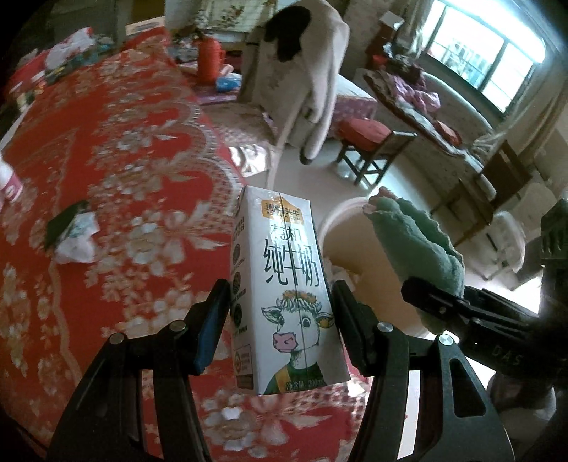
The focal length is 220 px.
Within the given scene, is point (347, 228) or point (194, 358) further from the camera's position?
point (347, 228)

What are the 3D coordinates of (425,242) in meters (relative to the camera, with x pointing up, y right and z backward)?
(-0.007, 0.102, -0.130)

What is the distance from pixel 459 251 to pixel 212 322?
78.73 inches

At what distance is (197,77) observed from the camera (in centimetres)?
94.6

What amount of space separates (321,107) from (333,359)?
0.69 metres

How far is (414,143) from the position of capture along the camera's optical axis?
174.3 cm

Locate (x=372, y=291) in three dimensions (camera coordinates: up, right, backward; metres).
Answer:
(-0.151, 0.238, -0.517)

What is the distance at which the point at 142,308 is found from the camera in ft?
0.56

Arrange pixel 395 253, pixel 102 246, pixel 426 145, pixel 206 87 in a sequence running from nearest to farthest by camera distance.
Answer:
pixel 395 253
pixel 102 246
pixel 206 87
pixel 426 145

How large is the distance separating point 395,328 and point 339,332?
0.102ft

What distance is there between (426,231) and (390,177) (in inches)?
69.40

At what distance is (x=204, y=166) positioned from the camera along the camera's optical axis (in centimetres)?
27.4

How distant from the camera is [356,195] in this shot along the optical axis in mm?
1408

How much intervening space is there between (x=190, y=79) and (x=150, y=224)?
132.9 cm

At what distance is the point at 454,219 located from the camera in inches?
61.99

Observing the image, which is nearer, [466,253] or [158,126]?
[158,126]

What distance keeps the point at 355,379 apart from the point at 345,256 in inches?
13.85

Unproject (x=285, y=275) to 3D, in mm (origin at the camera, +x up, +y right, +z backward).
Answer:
(-20, 2, -103)

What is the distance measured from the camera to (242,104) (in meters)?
0.90

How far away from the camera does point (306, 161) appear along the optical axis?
33.20 inches

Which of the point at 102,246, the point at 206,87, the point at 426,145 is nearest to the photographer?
the point at 102,246

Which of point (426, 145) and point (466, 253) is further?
point (426, 145)

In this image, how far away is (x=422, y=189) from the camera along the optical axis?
1.68 m
